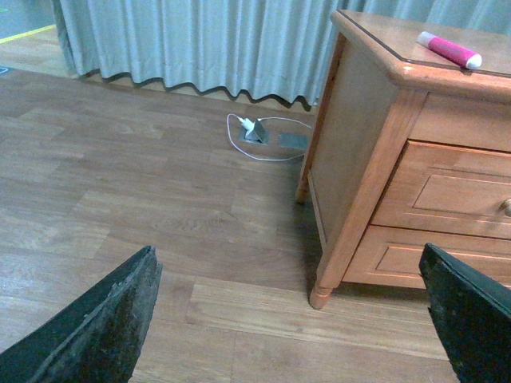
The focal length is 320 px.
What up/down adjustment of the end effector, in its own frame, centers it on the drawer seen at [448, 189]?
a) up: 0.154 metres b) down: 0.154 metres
b
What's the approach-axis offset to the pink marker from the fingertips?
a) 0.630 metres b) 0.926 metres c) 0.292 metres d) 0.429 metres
c
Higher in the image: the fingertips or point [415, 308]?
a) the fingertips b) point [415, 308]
a
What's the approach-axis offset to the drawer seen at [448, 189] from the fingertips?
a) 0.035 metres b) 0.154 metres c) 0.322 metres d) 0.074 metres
c
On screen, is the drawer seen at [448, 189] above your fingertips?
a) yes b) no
a
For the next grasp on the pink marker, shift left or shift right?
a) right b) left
a
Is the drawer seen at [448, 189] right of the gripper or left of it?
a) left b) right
b
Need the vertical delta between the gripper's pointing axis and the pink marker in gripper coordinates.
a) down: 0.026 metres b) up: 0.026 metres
b
